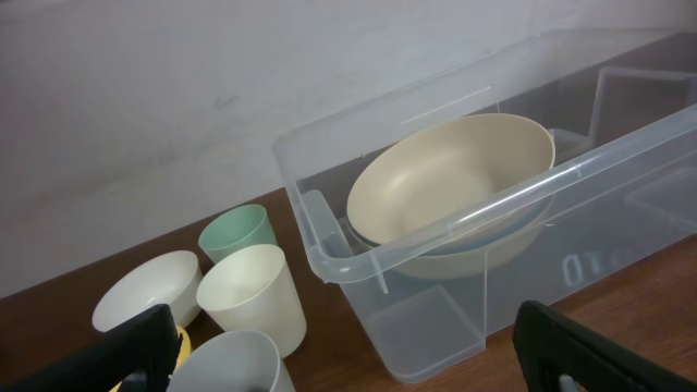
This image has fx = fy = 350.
The range from the camera to the point at 308,20 is 53.5 centimetres.
When the point at 118,16 and the point at 454,43 are compared by distance to the camera, the closer is the point at 118,16.
Relative to the camera, the point at 484,44 sits at a depth of 60.5 centimetres.
Out of the point at 293,366 and the point at 167,65, the one further from the camera is the point at 167,65.
Looking through the camera, the point at 46,82 is about 48.9 centimetres away.
